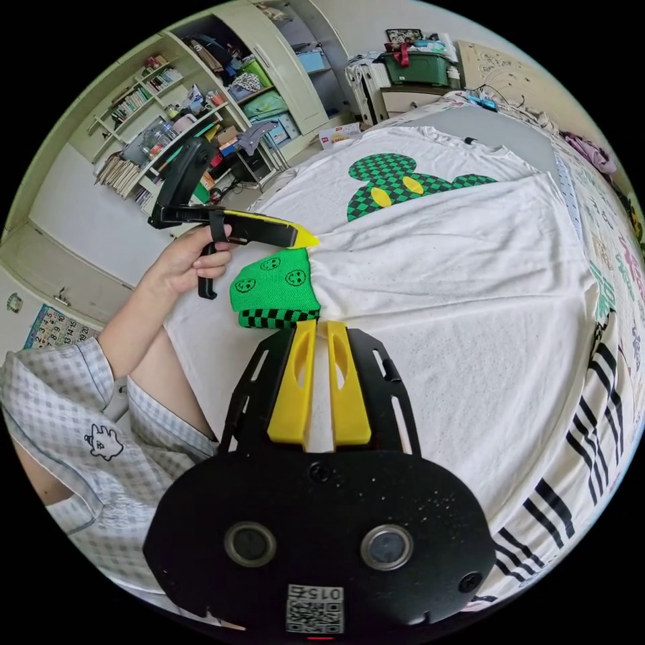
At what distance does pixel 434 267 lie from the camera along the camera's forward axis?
19.6 cm

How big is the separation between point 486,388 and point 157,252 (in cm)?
324.6

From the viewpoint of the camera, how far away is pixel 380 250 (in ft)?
0.73

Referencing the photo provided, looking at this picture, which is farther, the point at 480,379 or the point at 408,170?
the point at 408,170

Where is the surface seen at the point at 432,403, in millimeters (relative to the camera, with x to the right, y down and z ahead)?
(108, 75, 156)

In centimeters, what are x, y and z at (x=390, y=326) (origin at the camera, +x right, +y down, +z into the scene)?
(7.5, 0.1, 19.5)

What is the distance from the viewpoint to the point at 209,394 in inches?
10.09

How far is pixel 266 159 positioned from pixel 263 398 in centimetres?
244.9

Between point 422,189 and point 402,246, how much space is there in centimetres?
15.2

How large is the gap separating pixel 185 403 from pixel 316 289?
45.3 centimetres

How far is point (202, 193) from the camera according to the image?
1.63 metres

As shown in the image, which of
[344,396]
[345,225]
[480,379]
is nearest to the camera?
[344,396]

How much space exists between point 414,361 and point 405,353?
0.040 feet

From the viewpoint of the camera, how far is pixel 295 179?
1.239 feet

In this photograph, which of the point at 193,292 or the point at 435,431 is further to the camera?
the point at 193,292

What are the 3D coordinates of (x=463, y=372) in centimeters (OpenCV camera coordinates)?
(14.1, 4.6, 15.3)

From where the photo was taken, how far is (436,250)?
0.655 ft

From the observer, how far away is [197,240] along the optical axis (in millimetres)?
201

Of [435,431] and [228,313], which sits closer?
[435,431]

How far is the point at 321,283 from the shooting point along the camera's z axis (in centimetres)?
22.5

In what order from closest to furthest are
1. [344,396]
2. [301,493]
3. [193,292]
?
[301,493], [344,396], [193,292]

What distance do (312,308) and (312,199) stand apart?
0.26m

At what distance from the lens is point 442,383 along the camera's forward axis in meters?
0.16
